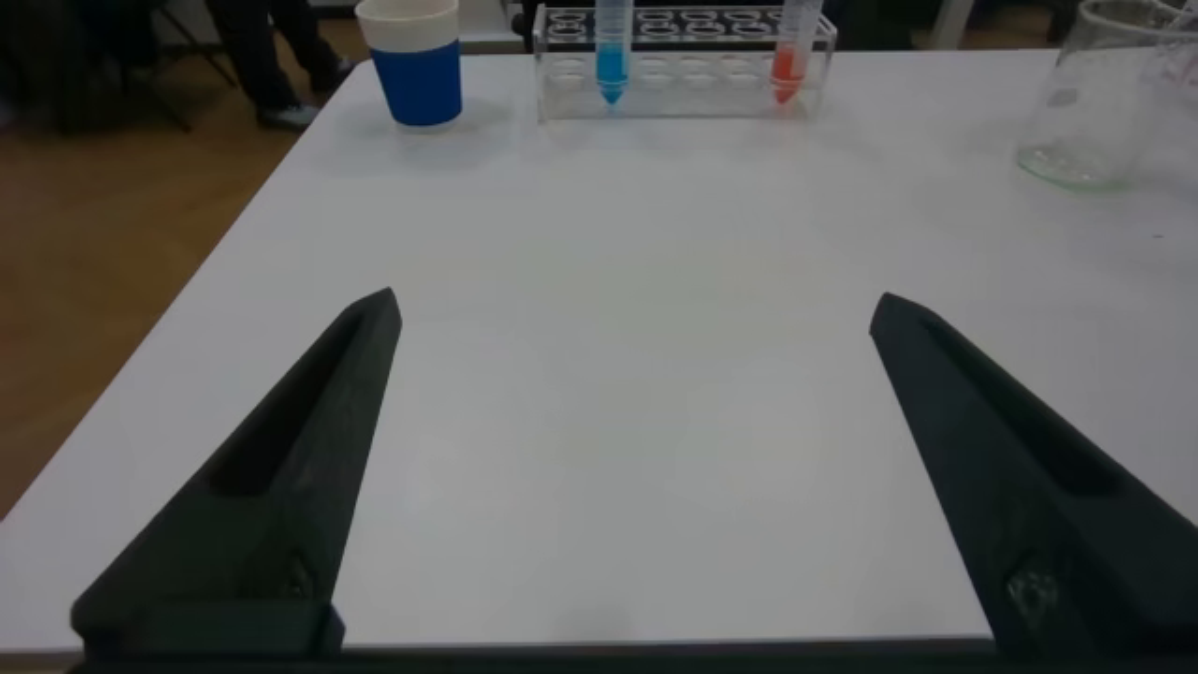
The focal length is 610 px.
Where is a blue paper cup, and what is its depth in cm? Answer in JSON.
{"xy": [409, 27], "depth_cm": 43.4}
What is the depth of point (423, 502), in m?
0.253
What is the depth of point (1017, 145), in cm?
45.3
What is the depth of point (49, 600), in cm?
22.5
